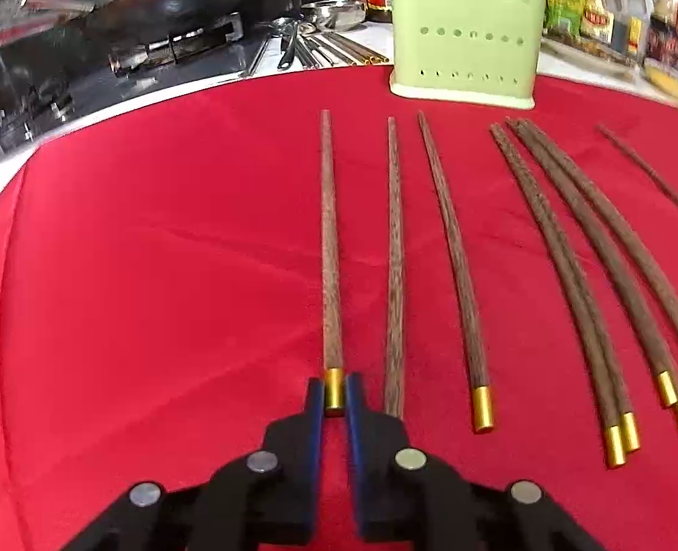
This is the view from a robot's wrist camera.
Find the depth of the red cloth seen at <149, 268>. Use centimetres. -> 18.3 centimetres
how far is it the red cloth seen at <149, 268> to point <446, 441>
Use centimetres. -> 16.7 centimetres
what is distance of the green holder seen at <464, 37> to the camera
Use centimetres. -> 26.1 centimetres
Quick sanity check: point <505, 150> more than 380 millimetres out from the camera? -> no
